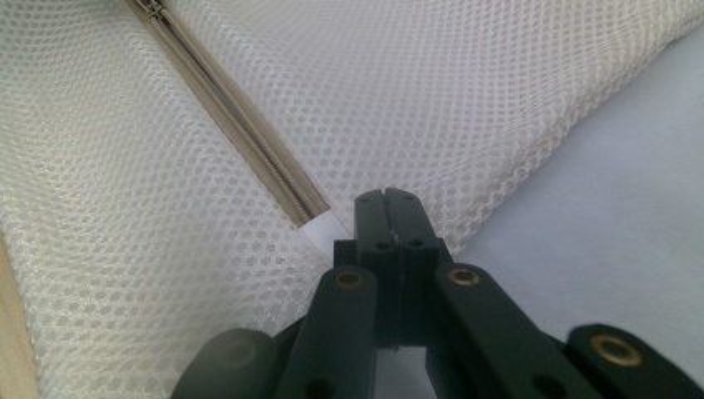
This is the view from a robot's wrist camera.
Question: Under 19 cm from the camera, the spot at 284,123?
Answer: Yes

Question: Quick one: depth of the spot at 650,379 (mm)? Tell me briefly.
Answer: The depth of the spot at 650,379 is 47 mm.

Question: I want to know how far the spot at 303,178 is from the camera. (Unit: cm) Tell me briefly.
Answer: From the viewpoint of this photo, the spot at 303,178 is 11.1 cm away.

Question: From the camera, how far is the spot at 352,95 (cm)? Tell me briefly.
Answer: The estimated depth of the spot at 352,95 from the camera is 13.5 cm.

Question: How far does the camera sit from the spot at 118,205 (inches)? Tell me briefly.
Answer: In camera coordinates, the spot at 118,205 has a depth of 4.5 in.

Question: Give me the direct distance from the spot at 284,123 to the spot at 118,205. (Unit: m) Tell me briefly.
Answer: A string stretched from the spot at 284,123 to the spot at 118,205 would measure 0.059 m.

